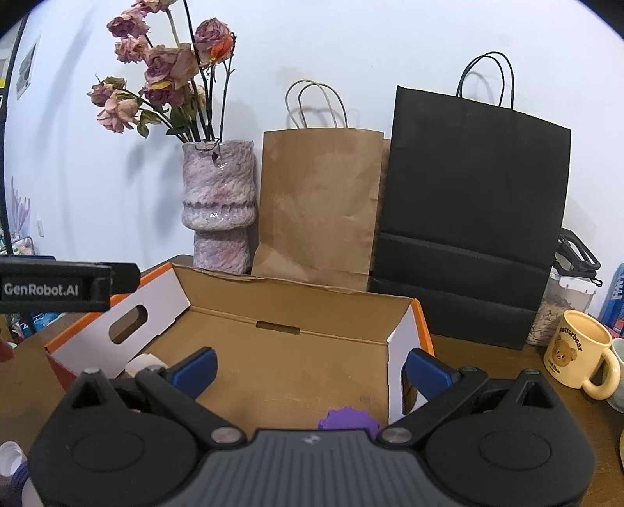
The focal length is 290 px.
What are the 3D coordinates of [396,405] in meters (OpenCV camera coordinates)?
(0.077, 0.114, 0.243)

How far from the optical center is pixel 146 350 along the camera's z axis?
30.2 centimetres

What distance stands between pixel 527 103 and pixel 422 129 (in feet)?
0.782

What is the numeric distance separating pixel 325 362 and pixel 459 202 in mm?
257

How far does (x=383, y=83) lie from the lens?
382 mm

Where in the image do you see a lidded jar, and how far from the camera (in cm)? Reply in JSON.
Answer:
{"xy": [554, 316], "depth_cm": 32.2}

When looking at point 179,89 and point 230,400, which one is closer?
point 230,400

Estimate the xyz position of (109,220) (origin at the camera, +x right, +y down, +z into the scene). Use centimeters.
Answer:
(-63.4, -18.9, 72.1)

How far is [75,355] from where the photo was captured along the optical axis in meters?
0.204

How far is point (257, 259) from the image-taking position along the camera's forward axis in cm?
50.7

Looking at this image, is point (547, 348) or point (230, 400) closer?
point (230, 400)

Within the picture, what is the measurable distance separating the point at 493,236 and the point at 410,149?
0.155m

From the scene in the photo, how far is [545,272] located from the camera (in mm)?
301

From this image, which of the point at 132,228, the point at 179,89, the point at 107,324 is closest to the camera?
the point at 107,324

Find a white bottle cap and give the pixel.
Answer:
[10, 456]

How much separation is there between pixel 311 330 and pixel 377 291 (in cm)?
10.8

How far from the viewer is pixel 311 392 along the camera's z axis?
27.7 cm

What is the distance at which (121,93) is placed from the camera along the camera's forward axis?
0.320 meters

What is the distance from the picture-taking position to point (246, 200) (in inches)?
18.13

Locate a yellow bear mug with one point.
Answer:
[581,351]
